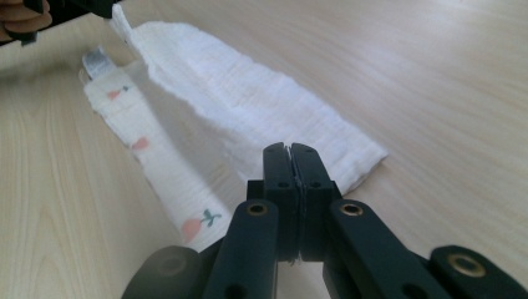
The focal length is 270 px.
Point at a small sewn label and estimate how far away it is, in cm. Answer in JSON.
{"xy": [97, 62], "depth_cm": 33.9}
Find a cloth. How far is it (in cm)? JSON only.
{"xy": [197, 121], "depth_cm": 23.1}
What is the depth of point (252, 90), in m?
0.244
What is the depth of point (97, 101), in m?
0.284
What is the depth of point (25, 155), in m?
0.247
